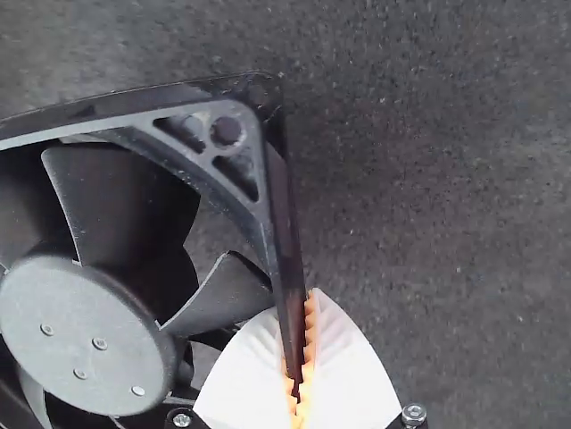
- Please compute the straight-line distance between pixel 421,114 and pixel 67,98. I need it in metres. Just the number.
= 0.128
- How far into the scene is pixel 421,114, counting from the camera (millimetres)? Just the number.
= 150
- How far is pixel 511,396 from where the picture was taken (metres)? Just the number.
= 0.189
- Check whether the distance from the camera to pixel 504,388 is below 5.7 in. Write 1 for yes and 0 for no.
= 0
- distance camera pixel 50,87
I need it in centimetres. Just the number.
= 16.1
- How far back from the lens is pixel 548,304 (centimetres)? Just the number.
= 17.1
